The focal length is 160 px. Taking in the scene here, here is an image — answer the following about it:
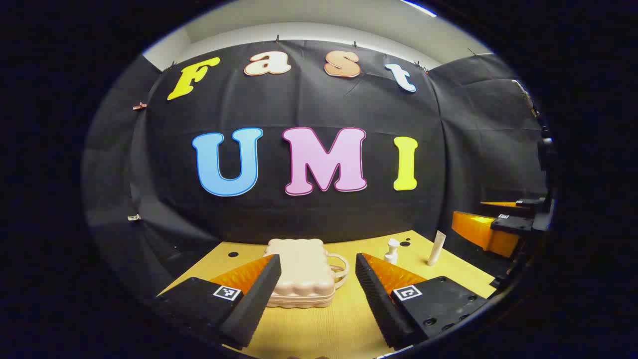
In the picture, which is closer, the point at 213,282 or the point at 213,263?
the point at 213,282

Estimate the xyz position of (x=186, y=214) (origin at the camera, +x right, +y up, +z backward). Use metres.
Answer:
(-0.705, -0.187, -0.600)

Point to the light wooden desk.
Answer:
(319, 328)

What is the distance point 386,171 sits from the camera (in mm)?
739

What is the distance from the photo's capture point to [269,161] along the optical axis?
2.073 feet

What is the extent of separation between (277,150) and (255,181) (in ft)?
0.56

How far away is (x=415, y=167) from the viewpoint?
2.563ft

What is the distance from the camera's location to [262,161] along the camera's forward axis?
628mm

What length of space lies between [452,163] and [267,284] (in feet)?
3.81

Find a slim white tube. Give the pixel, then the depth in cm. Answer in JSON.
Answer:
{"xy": [437, 248], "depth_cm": 44.6}

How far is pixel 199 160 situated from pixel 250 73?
0.54 metres

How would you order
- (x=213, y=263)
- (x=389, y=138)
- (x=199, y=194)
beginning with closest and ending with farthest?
(x=213, y=263) < (x=199, y=194) < (x=389, y=138)

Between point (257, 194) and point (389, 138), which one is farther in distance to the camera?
point (389, 138)

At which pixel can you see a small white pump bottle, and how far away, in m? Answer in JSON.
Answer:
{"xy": [392, 252], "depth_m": 0.427}

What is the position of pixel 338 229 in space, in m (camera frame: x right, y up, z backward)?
(0.077, -0.256, -0.761)

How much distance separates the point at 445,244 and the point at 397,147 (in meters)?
0.83

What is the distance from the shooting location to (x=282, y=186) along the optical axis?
65.5 cm

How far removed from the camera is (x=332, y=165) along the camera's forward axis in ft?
2.20

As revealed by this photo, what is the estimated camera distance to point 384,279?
8.7 centimetres

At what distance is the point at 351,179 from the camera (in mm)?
695
